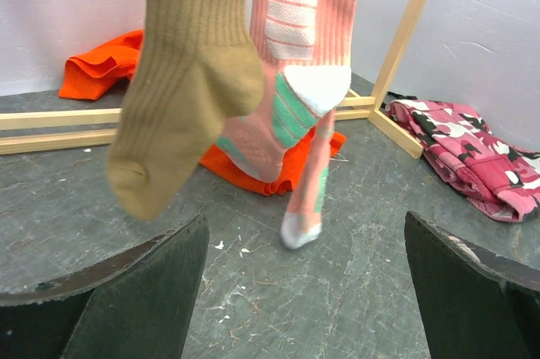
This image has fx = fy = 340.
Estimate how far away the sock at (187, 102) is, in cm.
23.0
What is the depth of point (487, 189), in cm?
49.8
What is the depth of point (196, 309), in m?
0.278
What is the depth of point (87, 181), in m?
0.353
